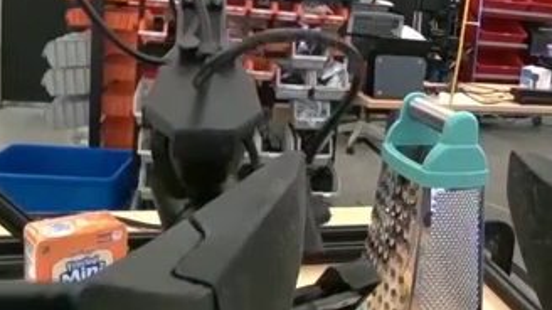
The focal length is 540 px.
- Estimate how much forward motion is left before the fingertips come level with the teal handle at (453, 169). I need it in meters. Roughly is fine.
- 0.35 meters.
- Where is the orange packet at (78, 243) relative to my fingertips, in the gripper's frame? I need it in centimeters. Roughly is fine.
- 25 centimeters to the left, 24 centimeters down, 28 centimeters forward.
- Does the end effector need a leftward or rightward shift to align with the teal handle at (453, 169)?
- Right.
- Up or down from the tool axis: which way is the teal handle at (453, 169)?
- Down.
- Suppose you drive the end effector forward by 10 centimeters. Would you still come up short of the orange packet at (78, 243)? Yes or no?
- Yes.
